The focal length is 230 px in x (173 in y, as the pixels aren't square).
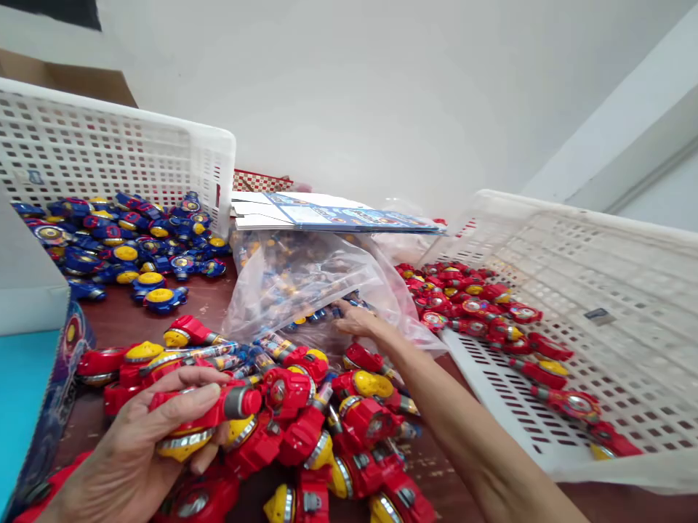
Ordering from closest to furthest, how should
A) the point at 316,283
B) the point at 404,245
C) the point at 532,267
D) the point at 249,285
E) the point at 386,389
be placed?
the point at 386,389 → the point at 249,285 → the point at 316,283 → the point at 532,267 → the point at 404,245

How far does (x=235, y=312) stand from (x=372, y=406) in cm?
27.7

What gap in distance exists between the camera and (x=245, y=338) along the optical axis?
0.376 meters

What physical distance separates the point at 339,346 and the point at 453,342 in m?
0.280

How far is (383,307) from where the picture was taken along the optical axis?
1.684ft

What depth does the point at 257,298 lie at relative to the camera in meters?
0.424

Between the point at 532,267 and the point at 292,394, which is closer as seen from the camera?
the point at 292,394

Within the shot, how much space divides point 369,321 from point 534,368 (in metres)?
0.394

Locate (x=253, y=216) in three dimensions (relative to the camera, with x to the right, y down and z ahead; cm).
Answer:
(-21.7, -13.8, 49.1)

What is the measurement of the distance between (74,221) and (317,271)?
0.580 m

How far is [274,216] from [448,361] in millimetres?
585

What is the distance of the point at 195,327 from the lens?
1.123 feet

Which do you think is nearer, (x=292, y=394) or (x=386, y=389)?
(x=292, y=394)

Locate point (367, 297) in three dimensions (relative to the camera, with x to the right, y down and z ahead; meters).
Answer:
(0.039, 0.105, 0.519)

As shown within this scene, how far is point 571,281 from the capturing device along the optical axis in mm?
608

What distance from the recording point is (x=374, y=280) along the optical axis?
1.504ft

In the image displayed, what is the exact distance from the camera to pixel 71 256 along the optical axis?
356 mm

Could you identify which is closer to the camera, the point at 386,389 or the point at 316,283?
the point at 386,389

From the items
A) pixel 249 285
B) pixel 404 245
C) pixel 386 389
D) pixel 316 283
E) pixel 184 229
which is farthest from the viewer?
pixel 404 245

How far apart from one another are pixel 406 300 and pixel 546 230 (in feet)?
1.510

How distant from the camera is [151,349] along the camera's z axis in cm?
26.2

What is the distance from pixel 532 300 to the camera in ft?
2.180

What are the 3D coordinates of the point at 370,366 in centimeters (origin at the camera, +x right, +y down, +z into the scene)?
(3.5, 24.2, 41.0)
